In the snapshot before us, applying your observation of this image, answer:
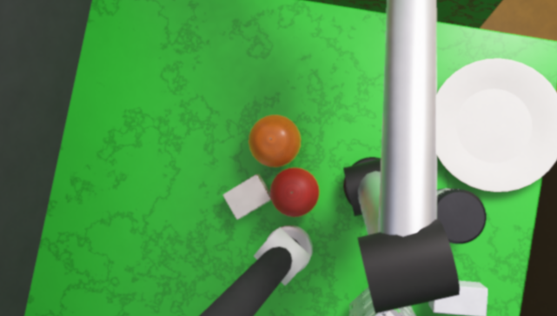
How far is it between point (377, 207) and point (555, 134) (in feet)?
1.309

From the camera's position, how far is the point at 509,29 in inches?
65.07

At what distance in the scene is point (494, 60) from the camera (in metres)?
0.788

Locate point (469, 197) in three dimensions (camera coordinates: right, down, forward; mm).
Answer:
(257, 53, 699)

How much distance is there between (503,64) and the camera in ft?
2.584

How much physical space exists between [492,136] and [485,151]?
2.5 cm

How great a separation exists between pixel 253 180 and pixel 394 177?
15.27 inches

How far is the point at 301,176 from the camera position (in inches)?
30.76

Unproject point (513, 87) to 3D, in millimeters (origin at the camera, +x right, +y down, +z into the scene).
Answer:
(363, -108, 795)

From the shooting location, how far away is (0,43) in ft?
2.333

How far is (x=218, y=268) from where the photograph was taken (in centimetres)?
85.2

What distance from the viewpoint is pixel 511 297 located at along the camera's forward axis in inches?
31.06

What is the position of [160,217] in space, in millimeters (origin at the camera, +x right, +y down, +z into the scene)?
(-189, 95, 869)

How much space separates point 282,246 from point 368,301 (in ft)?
0.461

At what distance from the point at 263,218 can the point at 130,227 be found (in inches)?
8.53

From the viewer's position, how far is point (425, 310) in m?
0.805

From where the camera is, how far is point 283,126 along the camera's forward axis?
78.2 cm
